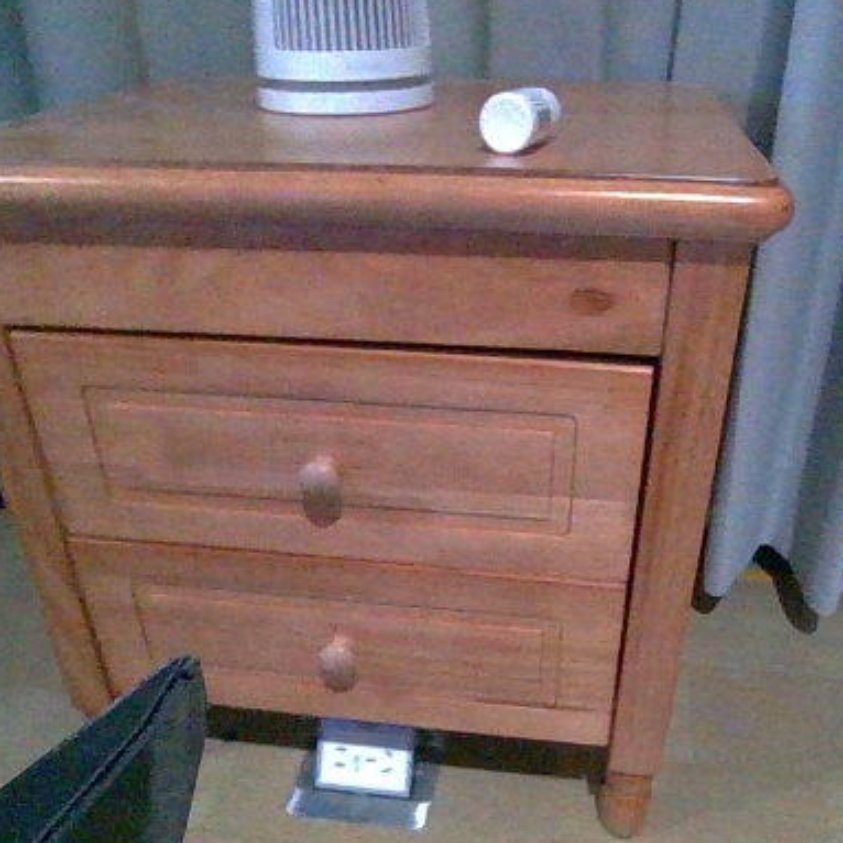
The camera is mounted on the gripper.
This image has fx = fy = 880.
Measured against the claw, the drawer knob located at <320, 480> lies left.
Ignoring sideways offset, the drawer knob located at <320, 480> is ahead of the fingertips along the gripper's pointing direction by 38.8 centimetres.
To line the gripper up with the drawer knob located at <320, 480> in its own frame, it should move 10.9 centimetres to the left and 19.0 centimetres down.
